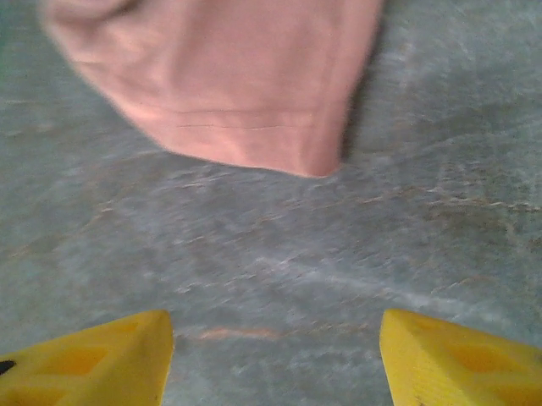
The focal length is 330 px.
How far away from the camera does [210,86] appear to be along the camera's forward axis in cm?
14.1

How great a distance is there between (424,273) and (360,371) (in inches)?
2.33

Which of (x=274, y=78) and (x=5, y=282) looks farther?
(x=5, y=282)

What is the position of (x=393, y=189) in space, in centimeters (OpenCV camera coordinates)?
(4.4, -0.4, 12.2)

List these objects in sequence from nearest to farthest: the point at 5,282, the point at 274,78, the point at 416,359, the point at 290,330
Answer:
the point at 416,359
the point at 274,78
the point at 290,330
the point at 5,282

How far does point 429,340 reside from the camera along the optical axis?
2.81 inches

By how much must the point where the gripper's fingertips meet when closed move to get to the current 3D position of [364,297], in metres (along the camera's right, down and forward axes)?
(0.038, 0.006, 0.046)

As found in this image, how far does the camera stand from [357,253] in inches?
5.33

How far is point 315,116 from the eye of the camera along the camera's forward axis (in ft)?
0.405

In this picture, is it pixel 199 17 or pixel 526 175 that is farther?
pixel 199 17

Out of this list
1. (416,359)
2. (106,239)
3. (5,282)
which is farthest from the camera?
(5,282)

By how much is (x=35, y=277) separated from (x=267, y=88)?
0.272 meters

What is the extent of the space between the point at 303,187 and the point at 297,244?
27mm

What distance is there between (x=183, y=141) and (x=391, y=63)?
97mm

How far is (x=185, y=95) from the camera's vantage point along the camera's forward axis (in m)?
0.147

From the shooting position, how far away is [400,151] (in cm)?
11.8

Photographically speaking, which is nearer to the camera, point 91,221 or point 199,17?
point 199,17

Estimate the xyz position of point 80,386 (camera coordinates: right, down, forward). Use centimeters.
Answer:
(-3.4, 3.2, 5.7)

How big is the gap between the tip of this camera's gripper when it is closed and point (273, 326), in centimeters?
8.0

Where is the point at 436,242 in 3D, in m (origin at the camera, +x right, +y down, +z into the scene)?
(0.059, 0.015, 0.120)

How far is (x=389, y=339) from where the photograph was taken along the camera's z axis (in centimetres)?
8.8

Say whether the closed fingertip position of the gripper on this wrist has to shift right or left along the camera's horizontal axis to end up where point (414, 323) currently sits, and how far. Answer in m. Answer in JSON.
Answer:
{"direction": "right", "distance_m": 0.034}

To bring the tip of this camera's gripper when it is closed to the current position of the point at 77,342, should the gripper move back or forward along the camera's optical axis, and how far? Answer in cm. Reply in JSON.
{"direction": "back", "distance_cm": 2.1}

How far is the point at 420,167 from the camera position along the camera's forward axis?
11.6 centimetres

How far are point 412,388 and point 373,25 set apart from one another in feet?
0.350

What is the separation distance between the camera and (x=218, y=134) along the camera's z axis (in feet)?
0.478

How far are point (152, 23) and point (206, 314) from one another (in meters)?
0.152
